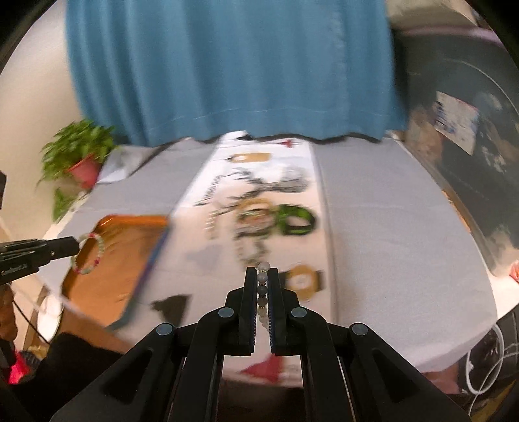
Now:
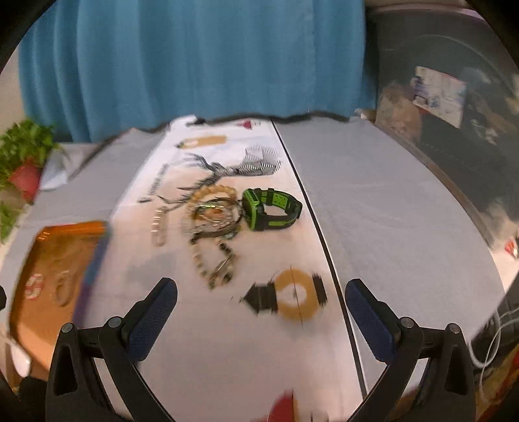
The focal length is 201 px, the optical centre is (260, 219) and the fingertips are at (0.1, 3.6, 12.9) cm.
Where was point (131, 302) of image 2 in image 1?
[187, 275]
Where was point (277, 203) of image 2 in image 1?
[301, 216]
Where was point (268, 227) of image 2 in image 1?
[292, 233]
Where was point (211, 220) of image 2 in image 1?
[251, 224]
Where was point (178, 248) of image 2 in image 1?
[225, 241]
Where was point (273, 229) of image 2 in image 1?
[295, 235]
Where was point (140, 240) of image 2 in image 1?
[196, 234]
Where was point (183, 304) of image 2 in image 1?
[224, 279]
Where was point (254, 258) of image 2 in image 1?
[279, 253]
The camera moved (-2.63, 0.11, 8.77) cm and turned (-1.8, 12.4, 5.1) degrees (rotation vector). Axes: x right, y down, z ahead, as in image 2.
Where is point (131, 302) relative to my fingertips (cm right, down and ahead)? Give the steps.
Same point in image 1: (187, 275)
Lens distortion: too large to triangulate
Estimated depth ~ 17.0 cm
Right of the camera ~ -14.0 cm
Down from the camera ~ 8.9 cm
From the fingertips = (right, down, depth) - fingertips = (-14.0, 8.9, 17.0) - (0.1, 3.6, 12.9) = (-14.1, 5.3, 4.1) cm
Between the fingers? no
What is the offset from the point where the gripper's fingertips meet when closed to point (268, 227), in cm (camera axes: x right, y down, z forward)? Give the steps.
Same point in image 1: (292, 233)
Lens distortion: small
With the camera's turn undone = (292, 233) rotated by (1.8, -12.4, -5.1) degrees = (249, 226)
Shift in x = 249 - 268 = -19 px
Pixels from centre = 249 - 260 = -11 px
Depth = (focal length * move right - pixels from centre * move ahead) / shift = (201 * (-2.63) - (-11) * 8.77) / (-19) = (-528.63 - (-96.47)) / (-19) = -432.16 / (-19) = 22.7 cm
Right of the camera = (x - centre x) * depth / focal length = (268 - 260) * 22.7 / 201 = 0.9 cm
Down from the camera = (y - centre y) * depth / focal length = (227 - 219) * 22.7 / 201 = 0.9 cm
From the fingertips = (right, down, depth) - fingertips = (0.9, 0.9, 22.7) - (0.1, 3.6, 12.9) = (0.8, -2.7, 9.8) cm
Between the fingers? no
